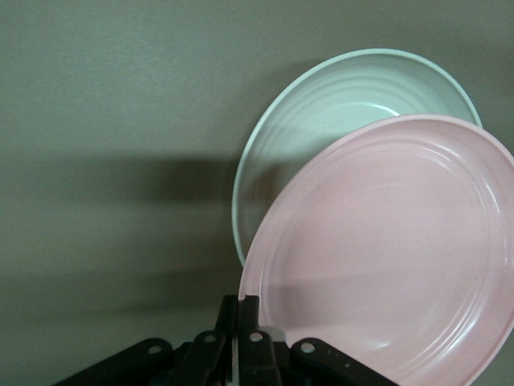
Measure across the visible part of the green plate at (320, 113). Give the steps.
Real size ≈ 16.5 cm
Edge pixels: (233, 192), (443, 70)
Size in the image = √((443 - 233)² + (192 - 70)²) = 243 px
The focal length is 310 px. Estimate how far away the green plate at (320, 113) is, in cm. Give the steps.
Distance = focal length · real size / size in the image = 310 · 16.5 / 243 = 21.0 cm
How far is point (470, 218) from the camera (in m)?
0.181
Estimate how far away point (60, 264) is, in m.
0.190
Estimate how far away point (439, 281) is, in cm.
19.4
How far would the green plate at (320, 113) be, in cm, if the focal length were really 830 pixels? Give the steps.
Distance = focal length · real size / size in the image = 830 · 16.5 / 243 = 56.4 cm
